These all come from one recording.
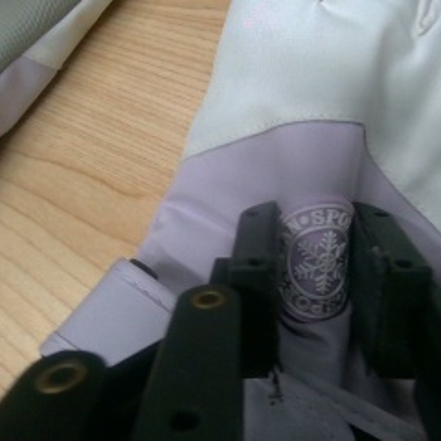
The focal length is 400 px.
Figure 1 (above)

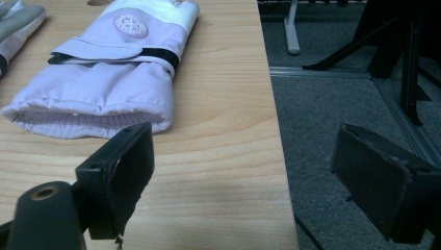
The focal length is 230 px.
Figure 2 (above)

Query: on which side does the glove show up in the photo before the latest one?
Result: Right
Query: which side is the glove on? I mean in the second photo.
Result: Left
